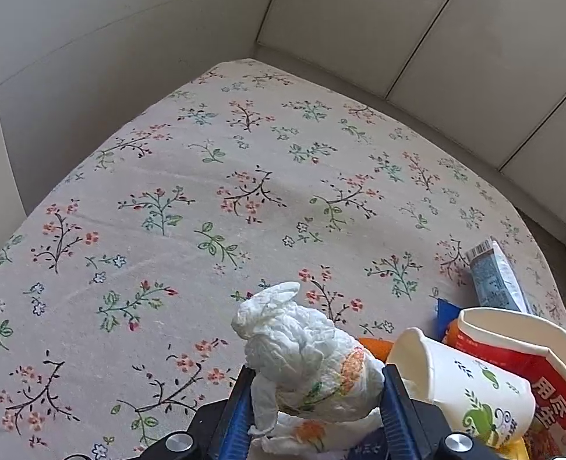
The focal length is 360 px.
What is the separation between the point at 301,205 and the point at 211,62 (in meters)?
0.604

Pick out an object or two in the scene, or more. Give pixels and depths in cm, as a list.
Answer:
- white paper cup (467, 396): 13.3 cm
- crumpled white tissue (304, 361): 10.0 cm
- flowered tablecloth (181, 233): 25.3 cm

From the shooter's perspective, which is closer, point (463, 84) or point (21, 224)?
point (21, 224)

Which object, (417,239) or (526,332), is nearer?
(526,332)

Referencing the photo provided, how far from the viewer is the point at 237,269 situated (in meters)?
0.249

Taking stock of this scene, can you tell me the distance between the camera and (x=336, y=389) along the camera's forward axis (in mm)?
99

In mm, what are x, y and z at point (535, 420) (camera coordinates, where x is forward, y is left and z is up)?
(172, -171, -124)

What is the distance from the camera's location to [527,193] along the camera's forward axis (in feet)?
3.073

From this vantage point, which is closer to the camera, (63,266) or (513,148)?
(63,266)

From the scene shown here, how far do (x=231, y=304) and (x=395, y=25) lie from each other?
0.843 metres

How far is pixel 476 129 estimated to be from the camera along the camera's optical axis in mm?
877

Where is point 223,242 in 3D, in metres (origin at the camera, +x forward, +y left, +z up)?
(0.259, 0.043, -0.008)

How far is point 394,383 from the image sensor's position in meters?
0.098

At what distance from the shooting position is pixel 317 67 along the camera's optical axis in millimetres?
939

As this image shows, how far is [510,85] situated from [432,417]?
0.966 m

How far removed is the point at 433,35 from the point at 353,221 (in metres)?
0.731

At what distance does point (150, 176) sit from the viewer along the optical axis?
27.3 centimetres

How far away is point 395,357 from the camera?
6.97 inches
